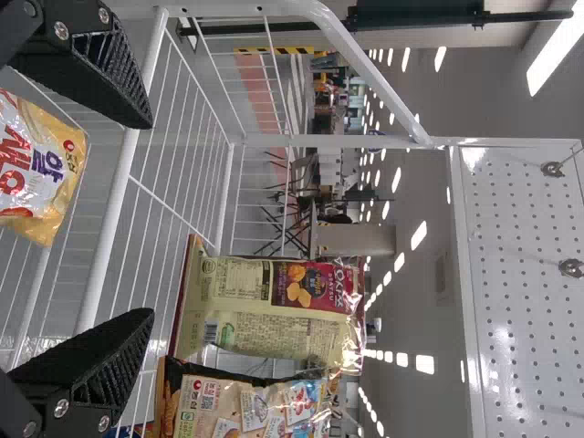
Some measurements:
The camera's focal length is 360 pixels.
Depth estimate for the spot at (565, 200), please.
about 498 millimeters
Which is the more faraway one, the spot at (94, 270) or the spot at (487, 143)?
the spot at (487, 143)
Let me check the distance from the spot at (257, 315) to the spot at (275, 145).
about 284 millimeters
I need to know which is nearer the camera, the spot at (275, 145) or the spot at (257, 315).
the spot at (257, 315)
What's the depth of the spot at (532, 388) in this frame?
about 434 millimeters
